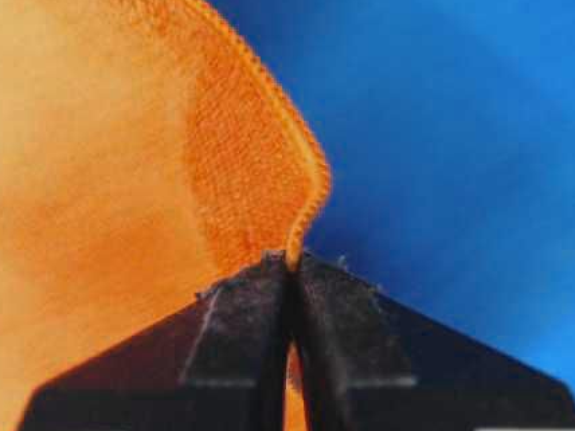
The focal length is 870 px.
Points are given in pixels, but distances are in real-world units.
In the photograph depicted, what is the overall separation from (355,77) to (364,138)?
0.019 metres

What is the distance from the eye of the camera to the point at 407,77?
256 millimetres

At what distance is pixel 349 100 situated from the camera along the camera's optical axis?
258 millimetres

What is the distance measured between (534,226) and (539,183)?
1.2 centimetres

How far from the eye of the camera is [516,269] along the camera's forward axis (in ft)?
0.778

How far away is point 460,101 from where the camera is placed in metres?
0.251

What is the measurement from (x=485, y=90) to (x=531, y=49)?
1.7 cm

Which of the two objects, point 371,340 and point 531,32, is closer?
point 371,340

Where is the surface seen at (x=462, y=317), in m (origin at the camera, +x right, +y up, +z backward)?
(0.048, -0.028, -0.238)

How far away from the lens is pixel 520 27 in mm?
251

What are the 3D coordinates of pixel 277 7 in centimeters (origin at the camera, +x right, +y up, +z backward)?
(-0.3, 6.4, -27.0)

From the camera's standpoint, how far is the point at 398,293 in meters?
0.243

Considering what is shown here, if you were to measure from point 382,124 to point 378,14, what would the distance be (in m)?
0.034

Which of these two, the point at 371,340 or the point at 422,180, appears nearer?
the point at 371,340

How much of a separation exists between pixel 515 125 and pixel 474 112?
12mm

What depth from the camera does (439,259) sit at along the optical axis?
0.242 m

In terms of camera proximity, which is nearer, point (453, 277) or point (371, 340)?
point (371, 340)

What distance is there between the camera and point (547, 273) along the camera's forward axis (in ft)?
0.771

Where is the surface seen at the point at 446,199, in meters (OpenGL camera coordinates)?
(0.045, 0.004, -0.245)

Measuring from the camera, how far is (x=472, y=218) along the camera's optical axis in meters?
0.243

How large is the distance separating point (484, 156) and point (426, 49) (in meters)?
0.037
